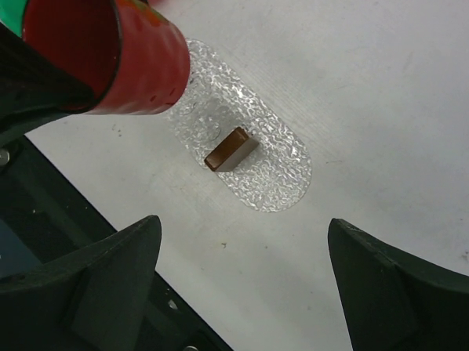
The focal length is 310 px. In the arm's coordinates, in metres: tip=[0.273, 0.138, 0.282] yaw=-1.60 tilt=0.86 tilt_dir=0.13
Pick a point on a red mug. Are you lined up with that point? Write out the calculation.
Red mug: pixel (95, 34)
Where the gripper would land if lowered straight down: (284, 196)
Offset right in the picture ~ -0.135 m
Offset up in the picture ~ 0.137 m
Picture right, in the arm's axes = (cos(yaw), sin(yaw)) = (cos(-1.60), sin(-1.60)) = (-0.029, -1.000)
Picture up, in the arm's axes = (-sin(yaw), cos(yaw)) = (1.000, -0.029)
Move = offset right * picture right + offset up * picture up = -0.135 * (-0.029, -1.000) + 0.137 * (1.000, -0.029) = (0.141, 0.131) m
Goal = tip + move = (0.273, 0.138) + (0.141, 0.131) = (0.414, 0.269) m
Length of the move = sqrt(0.141**2 + 0.131**2) = 0.192 m
Lined up (within 0.02 m)? 0.192 >= 0.02, so no
